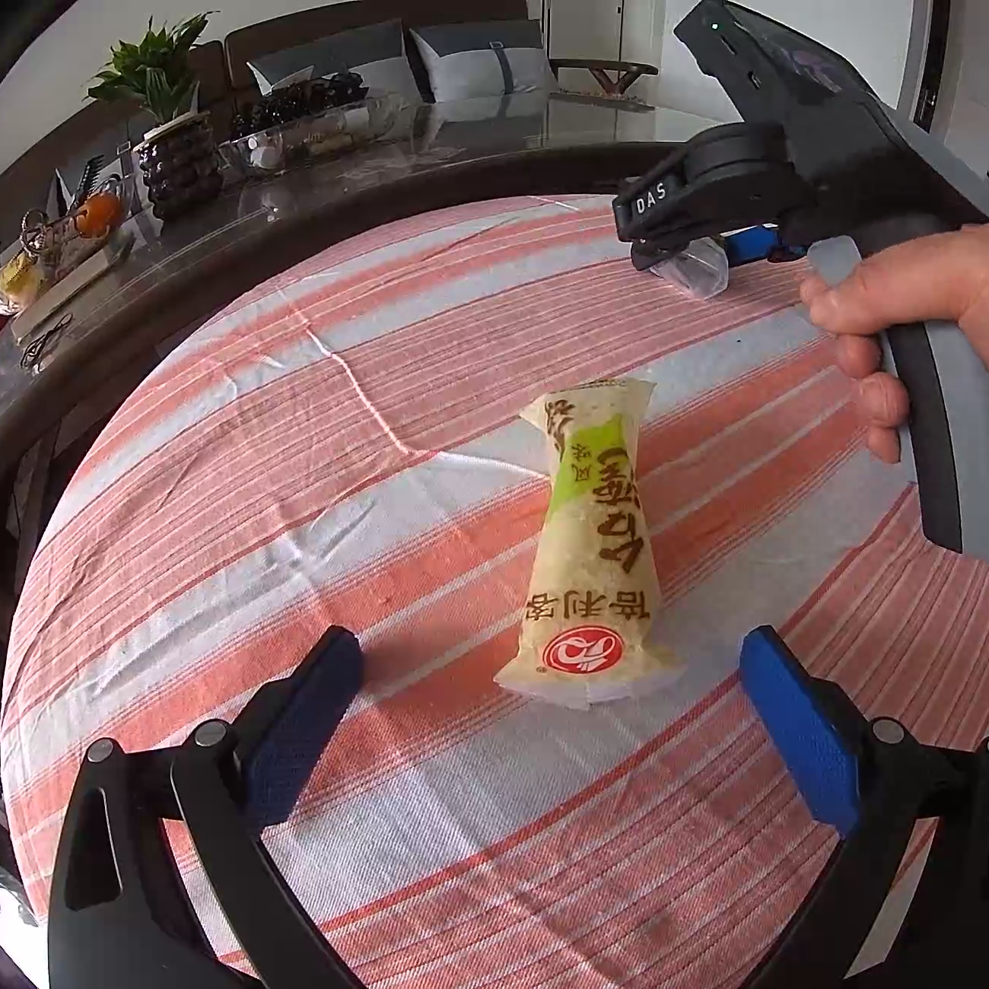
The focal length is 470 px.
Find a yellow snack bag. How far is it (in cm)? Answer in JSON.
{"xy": [593, 589], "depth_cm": 9.4}
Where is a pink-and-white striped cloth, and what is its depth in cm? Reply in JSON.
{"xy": [332, 458], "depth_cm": 14.7}
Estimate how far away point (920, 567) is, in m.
0.126
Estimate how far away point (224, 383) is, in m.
0.175
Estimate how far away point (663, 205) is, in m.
0.128
